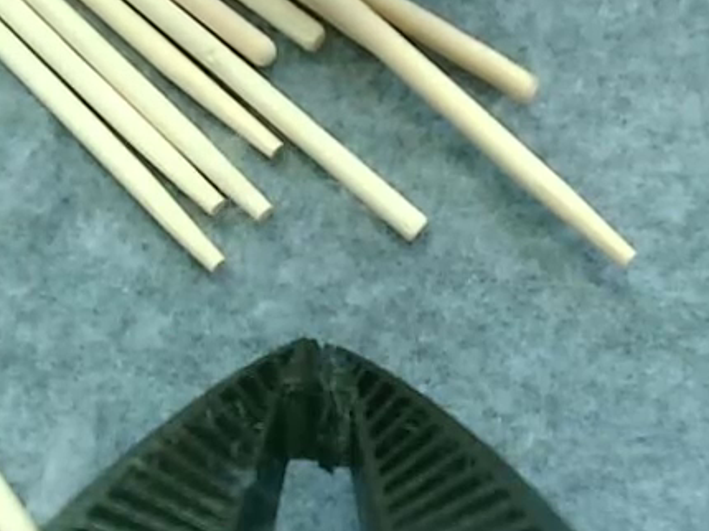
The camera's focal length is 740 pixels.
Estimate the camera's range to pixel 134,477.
Roughly 4 in

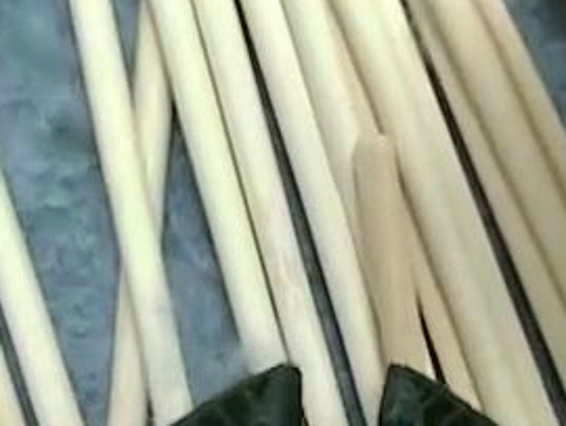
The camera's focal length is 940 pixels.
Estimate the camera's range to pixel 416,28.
Roughly 5 in

